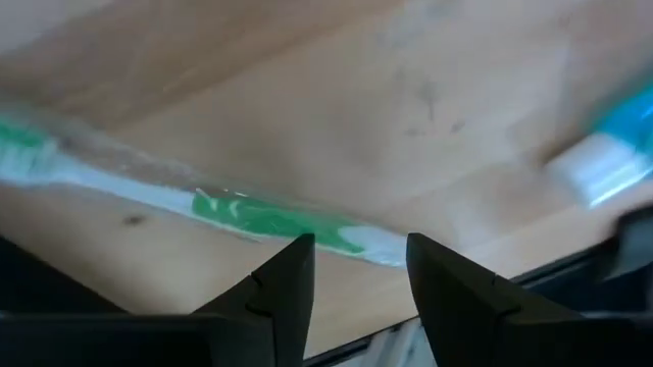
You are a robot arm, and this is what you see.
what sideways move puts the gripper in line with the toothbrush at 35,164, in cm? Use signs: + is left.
9.2

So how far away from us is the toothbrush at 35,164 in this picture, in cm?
9.1

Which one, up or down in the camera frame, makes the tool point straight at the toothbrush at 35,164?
up

